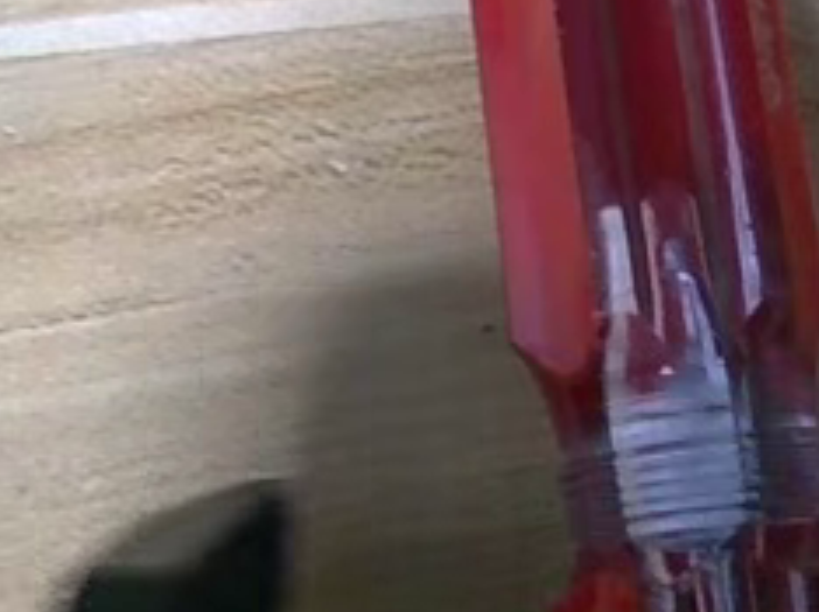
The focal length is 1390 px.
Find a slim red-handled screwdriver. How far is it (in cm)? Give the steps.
Location: (649, 162)
Edges: (550, 413), (814, 375)
Size in pixels = √((814 − 550)² + (413 − 375)²) = 267 px
Physical size ≈ 1.9 cm
Distance = focal length × physical size ÷ size in pixels = 1390 × 1.9 ÷ 267 = 9.9 cm
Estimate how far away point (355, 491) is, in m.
0.112
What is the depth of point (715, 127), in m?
0.098
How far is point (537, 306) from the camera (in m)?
0.100
